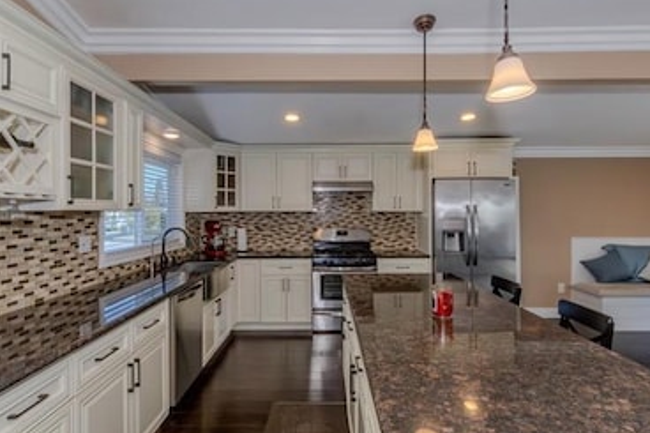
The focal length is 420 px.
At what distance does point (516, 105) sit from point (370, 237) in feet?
7.13

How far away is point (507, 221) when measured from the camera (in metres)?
4.76

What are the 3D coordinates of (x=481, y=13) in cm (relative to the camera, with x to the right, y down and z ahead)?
(87, -116, 244)

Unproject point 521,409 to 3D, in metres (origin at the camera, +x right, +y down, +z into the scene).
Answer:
(0.47, 0.46, 1.07)

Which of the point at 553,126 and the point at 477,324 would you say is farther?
the point at 553,126

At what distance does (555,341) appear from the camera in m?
1.61

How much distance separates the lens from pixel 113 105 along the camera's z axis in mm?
2444

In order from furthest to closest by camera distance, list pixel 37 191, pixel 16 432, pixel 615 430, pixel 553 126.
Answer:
pixel 553 126, pixel 37 191, pixel 16 432, pixel 615 430

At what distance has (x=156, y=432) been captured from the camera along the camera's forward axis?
257 centimetres

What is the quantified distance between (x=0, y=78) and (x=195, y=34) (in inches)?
51.5

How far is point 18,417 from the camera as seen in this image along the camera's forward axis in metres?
1.31

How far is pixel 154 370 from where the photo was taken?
98.0 inches

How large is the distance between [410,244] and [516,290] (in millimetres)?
2764

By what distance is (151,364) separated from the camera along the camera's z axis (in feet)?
7.99

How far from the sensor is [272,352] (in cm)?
414

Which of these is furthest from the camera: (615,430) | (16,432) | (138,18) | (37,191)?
(138,18)

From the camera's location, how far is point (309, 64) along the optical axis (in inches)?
106

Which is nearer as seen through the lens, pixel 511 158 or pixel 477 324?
pixel 477 324

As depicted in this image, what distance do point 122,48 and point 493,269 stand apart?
13.6ft

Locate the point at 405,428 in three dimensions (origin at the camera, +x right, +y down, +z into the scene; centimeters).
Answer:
(17, 46, 96)

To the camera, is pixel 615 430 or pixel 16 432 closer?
pixel 615 430

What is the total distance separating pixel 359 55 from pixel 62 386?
7.80 feet

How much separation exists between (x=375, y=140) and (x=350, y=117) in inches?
30.3
